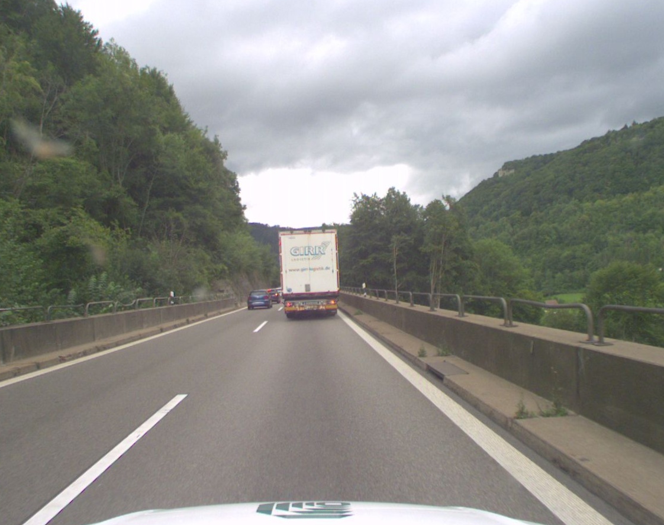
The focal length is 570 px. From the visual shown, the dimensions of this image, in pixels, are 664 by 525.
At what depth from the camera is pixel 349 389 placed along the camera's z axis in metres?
8.29

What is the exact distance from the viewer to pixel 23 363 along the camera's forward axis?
438 inches

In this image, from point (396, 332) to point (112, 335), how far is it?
891 cm

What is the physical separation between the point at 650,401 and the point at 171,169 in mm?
49944

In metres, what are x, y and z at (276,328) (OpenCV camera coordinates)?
(-2.13, 2.41, 21.11)

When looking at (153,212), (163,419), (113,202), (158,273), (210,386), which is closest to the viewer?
(163,419)

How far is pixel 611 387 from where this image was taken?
17.3 feet

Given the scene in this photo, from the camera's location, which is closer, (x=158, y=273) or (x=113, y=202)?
(x=158, y=273)

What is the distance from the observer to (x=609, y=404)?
5.35 m

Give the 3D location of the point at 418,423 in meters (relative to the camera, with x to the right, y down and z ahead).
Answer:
(0.90, 1.71, 6.18)

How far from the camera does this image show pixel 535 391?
7036 mm

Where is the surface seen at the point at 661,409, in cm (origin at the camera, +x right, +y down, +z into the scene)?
(253, 113, 458)

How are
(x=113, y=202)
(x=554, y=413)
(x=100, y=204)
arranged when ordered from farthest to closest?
(x=113, y=202) → (x=100, y=204) → (x=554, y=413)

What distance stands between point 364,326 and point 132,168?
131ft

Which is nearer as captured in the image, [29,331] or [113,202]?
[29,331]

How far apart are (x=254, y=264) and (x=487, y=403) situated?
71183 mm

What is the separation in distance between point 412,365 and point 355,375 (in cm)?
154

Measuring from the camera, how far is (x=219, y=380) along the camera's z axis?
30.6 ft

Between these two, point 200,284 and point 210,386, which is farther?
point 200,284

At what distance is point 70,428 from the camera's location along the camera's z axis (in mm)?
6124

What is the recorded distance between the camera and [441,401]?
742 cm

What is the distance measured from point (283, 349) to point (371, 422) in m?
7.82

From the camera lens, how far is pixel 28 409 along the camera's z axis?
7145mm
